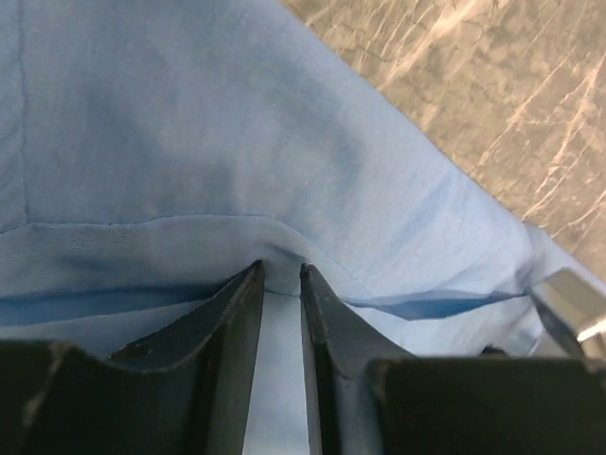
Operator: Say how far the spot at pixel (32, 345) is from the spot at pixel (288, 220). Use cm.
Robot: My estimate is 11.2 cm.
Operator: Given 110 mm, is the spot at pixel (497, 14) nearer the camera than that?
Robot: No.
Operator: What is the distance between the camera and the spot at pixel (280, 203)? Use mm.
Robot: 140 mm.
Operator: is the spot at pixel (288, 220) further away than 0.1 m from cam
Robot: Yes.
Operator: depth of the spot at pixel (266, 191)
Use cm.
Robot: The spot at pixel (266, 191) sits about 13.5 cm away.
